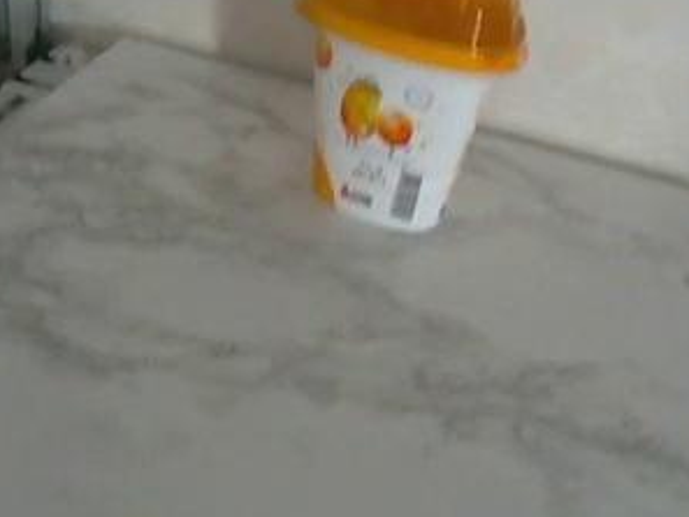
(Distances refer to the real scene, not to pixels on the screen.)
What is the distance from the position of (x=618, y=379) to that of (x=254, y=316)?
147 mm

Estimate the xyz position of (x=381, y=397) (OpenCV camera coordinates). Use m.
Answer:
(0.014, 0.051, 0.335)

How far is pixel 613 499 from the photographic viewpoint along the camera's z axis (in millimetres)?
311

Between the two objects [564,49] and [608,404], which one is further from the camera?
[564,49]

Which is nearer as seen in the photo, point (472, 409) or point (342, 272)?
point (472, 409)

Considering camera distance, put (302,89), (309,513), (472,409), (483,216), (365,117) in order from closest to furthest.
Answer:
1. (309,513)
2. (472,409)
3. (365,117)
4. (483,216)
5. (302,89)

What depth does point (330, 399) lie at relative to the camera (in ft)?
1.08

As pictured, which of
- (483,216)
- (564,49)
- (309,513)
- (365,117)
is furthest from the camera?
(564,49)

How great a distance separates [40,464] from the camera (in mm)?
290

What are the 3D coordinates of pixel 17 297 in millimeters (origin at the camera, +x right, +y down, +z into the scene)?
(-124, 15, 349)

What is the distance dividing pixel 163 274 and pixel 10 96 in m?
0.19

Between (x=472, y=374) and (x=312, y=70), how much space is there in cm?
24.6

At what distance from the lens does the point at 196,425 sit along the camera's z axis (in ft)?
1.02

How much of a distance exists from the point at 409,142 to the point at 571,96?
0.487 ft

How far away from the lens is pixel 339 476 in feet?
0.99

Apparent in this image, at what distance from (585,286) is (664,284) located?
0.04 metres

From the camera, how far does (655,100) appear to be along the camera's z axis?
47.9cm

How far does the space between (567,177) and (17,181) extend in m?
0.28

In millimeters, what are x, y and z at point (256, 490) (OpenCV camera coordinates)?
(-28, 74, 294)

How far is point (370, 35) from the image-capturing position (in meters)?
0.35

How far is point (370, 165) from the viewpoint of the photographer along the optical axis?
1.308 feet

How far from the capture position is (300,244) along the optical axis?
0.40 meters

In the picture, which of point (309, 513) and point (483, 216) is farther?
point (483, 216)
